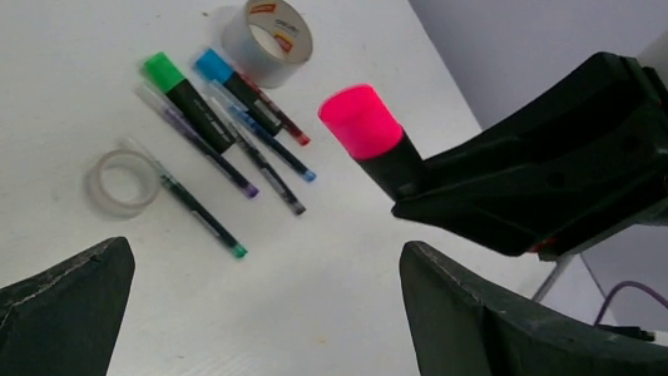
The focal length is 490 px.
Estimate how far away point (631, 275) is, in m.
0.740
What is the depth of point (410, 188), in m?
0.249
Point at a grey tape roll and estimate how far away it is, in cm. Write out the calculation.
Pixel: (263, 55)
Opposite edges: (239, 11), (296, 68)
Apparent size = sqrt((296 - 239)^2 + (68 - 11)^2) = 81 px
True size: about 7.7 cm
Distance = focal length * true size / apparent size = 490 * 7.7 / 81 = 46.6 cm
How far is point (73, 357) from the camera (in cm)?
11.0
